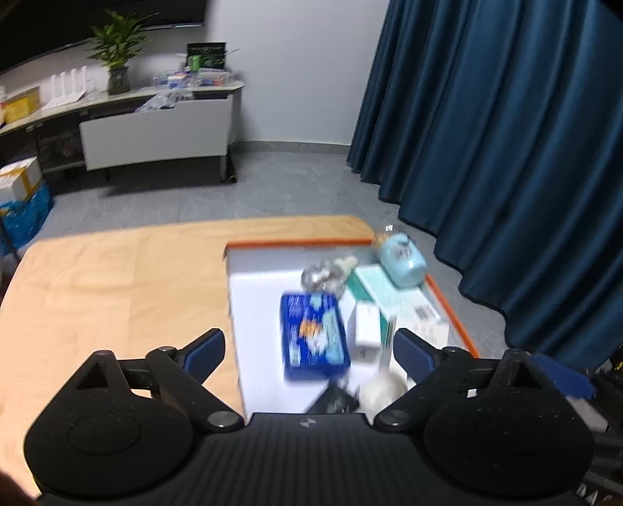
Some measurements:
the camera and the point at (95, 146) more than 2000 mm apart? No.
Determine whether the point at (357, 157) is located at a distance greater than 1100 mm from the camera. Yes.
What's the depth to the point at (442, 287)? About 1007 mm.
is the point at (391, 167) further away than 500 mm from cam Yes.
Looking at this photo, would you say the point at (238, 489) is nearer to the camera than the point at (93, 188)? Yes.
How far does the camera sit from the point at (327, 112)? About 1530 mm.
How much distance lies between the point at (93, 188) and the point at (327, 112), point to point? About 1333 mm.
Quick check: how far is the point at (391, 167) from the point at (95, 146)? About 1299 mm.
